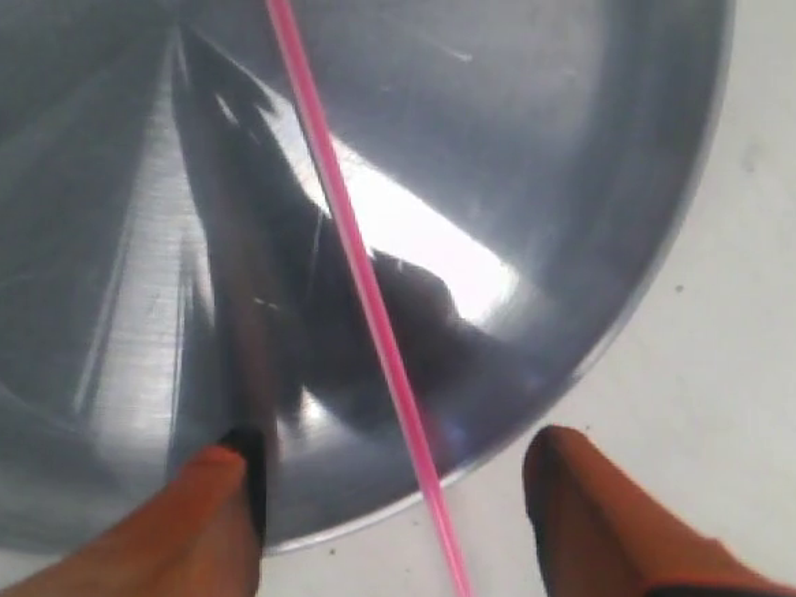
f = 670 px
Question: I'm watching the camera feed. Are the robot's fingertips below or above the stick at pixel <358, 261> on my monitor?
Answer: below

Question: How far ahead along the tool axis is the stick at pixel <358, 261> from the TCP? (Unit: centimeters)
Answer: 6.1 cm

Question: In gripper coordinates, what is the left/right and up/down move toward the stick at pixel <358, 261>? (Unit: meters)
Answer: 0.012 m left, 0.022 m up

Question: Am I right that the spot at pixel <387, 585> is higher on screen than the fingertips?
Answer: no

